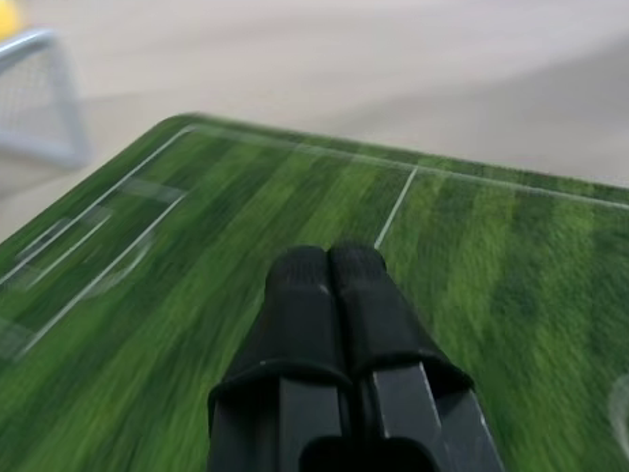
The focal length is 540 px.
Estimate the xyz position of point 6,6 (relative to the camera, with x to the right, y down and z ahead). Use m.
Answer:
(-0.203, -0.152, 0.342)

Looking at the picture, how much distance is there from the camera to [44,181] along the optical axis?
21.7 cm

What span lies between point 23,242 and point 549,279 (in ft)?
0.561

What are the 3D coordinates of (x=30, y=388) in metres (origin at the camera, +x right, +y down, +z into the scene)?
(-0.073, 0.039, 0.134)

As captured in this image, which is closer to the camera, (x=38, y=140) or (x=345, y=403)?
(x=345, y=403)

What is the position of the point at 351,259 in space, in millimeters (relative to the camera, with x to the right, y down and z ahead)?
(6, 4, 91)

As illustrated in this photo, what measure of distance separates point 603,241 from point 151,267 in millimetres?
140

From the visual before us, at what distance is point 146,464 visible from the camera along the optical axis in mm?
116

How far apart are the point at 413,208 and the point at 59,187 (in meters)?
0.141

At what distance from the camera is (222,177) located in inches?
8.26

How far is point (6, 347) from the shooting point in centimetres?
14.5

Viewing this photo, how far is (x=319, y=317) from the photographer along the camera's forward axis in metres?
0.074

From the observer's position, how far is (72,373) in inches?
5.39

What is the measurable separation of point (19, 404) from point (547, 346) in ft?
0.436

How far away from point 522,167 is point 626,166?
37 millimetres

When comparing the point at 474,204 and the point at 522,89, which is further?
the point at 522,89

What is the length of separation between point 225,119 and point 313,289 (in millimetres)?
185

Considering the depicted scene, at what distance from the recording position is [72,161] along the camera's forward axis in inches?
8.99

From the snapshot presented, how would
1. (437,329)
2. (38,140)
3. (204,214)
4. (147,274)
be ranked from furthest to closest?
(38,140)
(204,214)
(147,274)
(437,329)

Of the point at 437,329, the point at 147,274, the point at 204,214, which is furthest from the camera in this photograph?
the point at 204,214

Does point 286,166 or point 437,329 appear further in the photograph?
point 286,166

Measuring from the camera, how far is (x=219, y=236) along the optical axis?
0.180 metres

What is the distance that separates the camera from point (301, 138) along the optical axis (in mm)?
231
